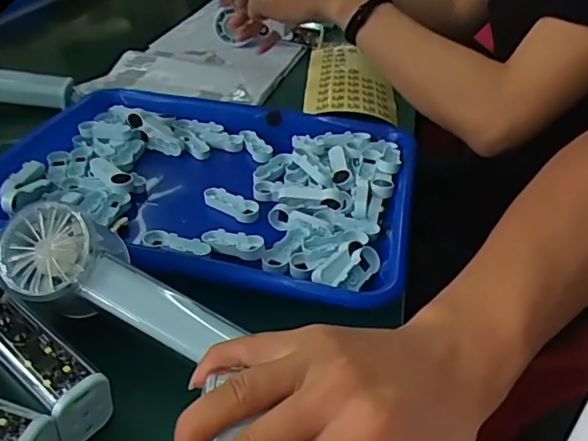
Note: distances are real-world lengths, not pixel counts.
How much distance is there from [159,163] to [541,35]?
344mm

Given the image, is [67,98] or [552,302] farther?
[67,98]

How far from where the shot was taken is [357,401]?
0.20 m

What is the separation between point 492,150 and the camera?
48.9 cm

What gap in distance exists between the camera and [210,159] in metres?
0.49

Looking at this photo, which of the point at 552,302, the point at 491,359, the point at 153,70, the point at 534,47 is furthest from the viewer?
the point at 153,70

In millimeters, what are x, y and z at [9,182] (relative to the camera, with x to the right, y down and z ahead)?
(-213, -28, 395)

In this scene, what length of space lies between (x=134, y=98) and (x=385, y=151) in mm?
253

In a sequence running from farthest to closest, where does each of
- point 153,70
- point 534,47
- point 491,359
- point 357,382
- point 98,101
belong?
1. point 153,70
2. point 98,101
3. point 534,47
4. point 491,359
5. point 357,382

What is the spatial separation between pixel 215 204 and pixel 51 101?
24.8 centimetres

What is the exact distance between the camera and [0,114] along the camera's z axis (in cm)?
55.1

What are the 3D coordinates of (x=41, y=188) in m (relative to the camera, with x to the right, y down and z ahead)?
(-0.193, -0.024, 0.405)

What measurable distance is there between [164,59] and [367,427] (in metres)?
0.56

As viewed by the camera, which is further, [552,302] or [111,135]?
[111,135]

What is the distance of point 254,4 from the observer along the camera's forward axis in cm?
54.0

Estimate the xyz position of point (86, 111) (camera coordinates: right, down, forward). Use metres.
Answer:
(-0.198, -0.104, 0.509)

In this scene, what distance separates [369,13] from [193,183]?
235mm

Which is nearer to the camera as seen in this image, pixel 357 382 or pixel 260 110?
pixel 357 382

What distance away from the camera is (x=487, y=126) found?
48.1cm

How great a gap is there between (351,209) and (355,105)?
0.657ft

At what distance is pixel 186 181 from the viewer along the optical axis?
1.539 ft

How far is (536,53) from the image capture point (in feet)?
1.52

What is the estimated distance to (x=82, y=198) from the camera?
40.9 cm
